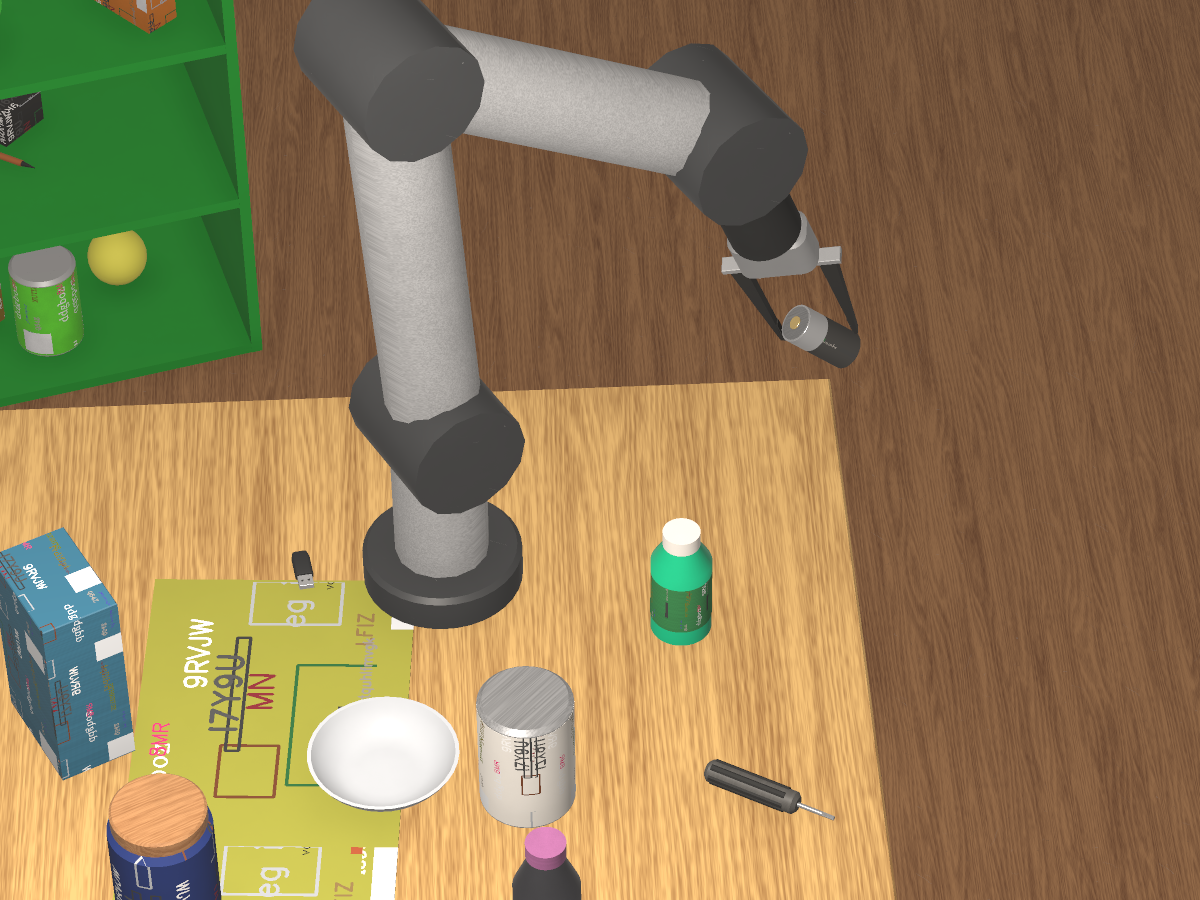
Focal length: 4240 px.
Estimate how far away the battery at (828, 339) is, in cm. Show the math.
Physical size ~ 6.8 cm
Edge pixels: (785, 317), (856, 354)
Size in pixels = sqrt((856 - 785)**2 + (354 - 317)**2) = 80 px
Distance from the camera = focal length * physical size / size in pixels = 4240 * 6.8 / 80 = 360.4 cm
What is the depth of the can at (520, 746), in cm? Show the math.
Physical size ~ 7.3 cm
Edge pixels: (478, 747), (574, 746)
Size in pixels = sqrt((574 - 478)**2 + (747 - 746)**2) = 96 px
Distance from the camera = focal length * physical size / size in pixels = 4240 * 7.3 / 96 = 322.4 cm
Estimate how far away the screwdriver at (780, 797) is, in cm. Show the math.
Physical size ~ 10.8 cm
Edge pixels: (705, 768), (834, 818)
Size in pixels = sqrt((834 - 705)**2 + (818 - 768)**2) = 138 px
Distance from the camera = focal length * physical size / size in pixels = 4240 * 10.8 / 138 = 331.8 cm
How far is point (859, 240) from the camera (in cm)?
486.6
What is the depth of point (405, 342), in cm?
321.5
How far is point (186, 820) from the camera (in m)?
3.06
